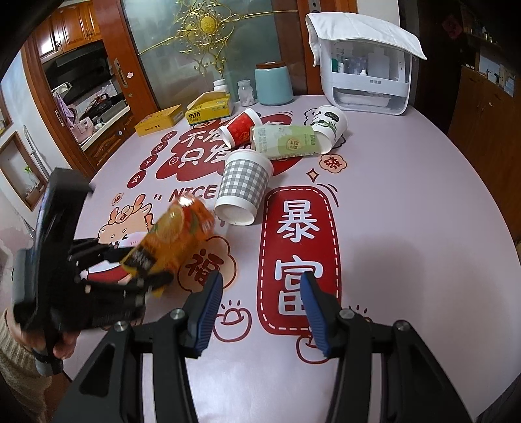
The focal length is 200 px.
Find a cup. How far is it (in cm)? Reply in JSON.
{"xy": [248, 170], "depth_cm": 24.5}
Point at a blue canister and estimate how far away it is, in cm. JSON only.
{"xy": [272, 75], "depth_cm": 44.6}
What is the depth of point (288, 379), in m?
0.15
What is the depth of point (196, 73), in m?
0.56
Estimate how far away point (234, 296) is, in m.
0.21
